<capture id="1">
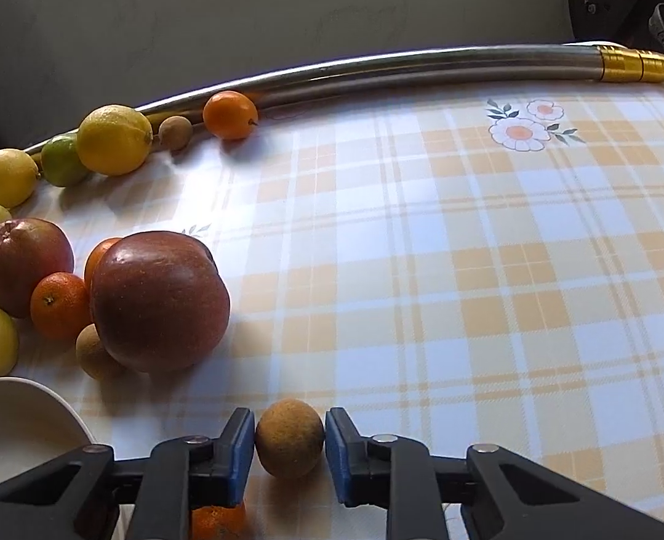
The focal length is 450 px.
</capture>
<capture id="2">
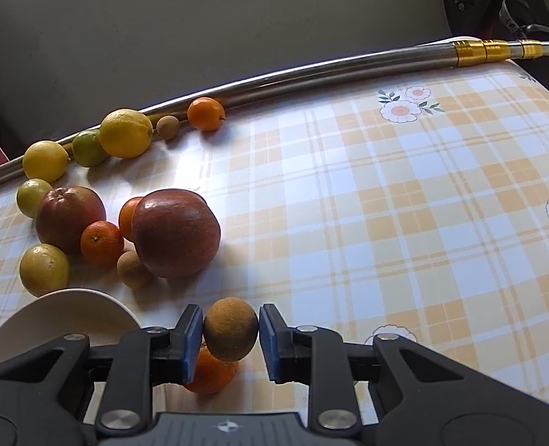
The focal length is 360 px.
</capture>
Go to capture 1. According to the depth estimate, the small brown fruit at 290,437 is 130 mm from the camera.
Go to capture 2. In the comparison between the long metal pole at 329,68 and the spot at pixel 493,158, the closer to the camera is the spot at pixel 493,158.
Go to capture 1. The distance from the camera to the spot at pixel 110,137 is 299 mm.
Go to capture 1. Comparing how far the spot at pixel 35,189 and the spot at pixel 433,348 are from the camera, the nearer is the spot at pixel 433,348.
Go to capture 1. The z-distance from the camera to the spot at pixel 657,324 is 172 mm.
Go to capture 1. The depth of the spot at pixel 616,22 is 774 mm.
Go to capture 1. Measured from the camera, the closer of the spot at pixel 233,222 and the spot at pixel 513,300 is the spot at pixel 513,300.
